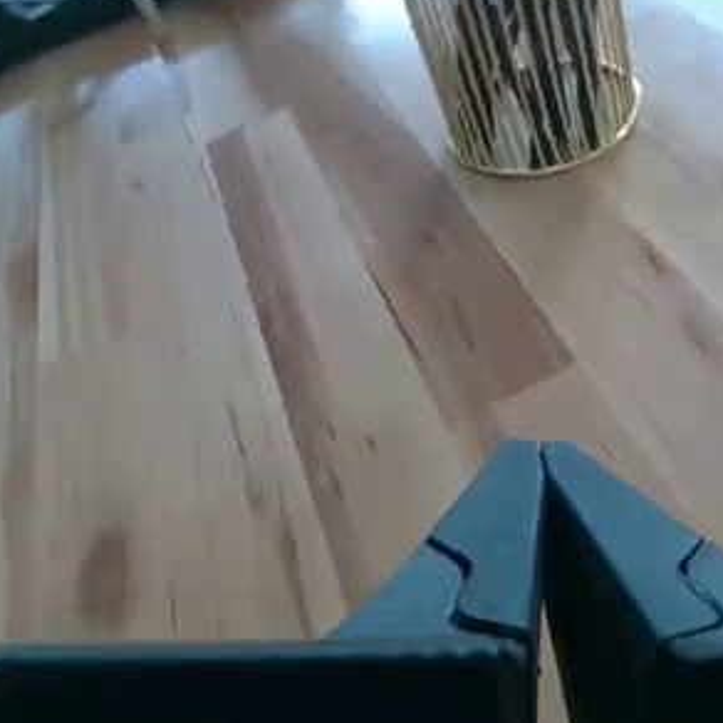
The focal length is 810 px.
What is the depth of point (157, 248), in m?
0.341
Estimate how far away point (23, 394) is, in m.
0.299
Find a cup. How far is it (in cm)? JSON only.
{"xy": [511, 23], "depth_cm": 26.6}
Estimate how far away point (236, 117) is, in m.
0.404
